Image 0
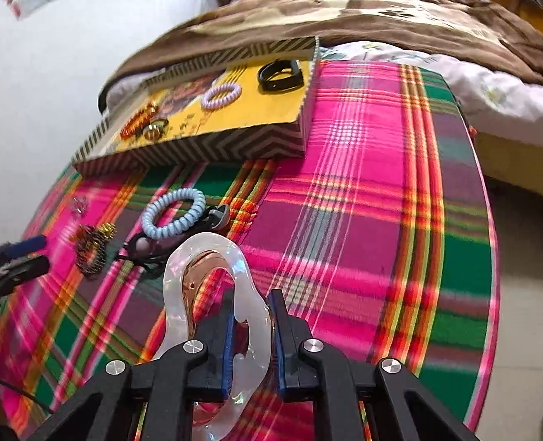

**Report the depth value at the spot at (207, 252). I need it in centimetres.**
Estimated at 11.4 centimetres.

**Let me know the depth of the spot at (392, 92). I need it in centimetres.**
I'd say 22.6 centimetres.

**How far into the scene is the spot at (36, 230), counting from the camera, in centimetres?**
Depth: 27.2 centimetres.

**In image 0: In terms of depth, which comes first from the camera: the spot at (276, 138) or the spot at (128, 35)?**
Closer: the spot at (276, 138)

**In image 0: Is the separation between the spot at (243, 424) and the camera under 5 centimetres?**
No

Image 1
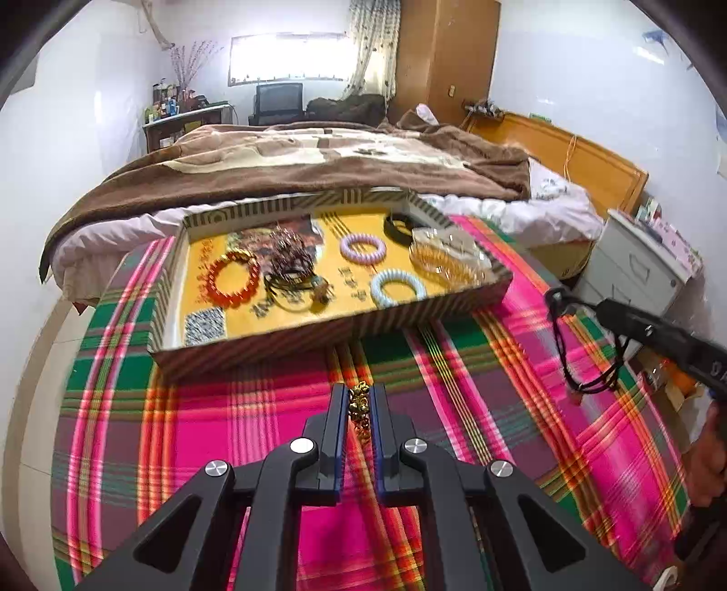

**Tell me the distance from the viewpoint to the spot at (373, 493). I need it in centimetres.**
Around 13.8 centimetres.

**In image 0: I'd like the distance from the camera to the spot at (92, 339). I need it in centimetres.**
It's roughly 14.7 centimetres from the lens.

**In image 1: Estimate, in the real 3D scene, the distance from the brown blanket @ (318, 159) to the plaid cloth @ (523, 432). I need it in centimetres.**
roughly 87.9 centimetres

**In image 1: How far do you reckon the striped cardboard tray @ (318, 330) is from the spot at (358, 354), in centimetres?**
3.9 centimetres or so.

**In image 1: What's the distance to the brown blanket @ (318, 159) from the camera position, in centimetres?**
It's roughly 77.5 centimetres from the lens.

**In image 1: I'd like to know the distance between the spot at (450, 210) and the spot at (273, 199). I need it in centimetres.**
The distance is about 43.2 centimetres.

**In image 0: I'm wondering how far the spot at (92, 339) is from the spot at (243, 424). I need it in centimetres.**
About 13.6 centimetres, straight-line.

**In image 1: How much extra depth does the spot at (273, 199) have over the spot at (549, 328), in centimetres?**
Something like 7.8 centimetres.

